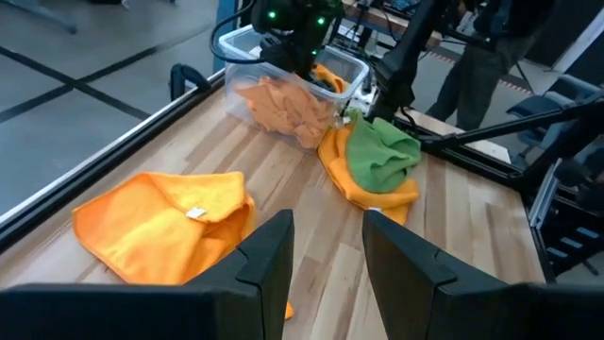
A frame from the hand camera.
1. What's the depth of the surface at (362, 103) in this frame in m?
0.776
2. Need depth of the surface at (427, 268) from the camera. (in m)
0.064
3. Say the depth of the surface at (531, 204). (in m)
0.673
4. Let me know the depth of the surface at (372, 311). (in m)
0.413
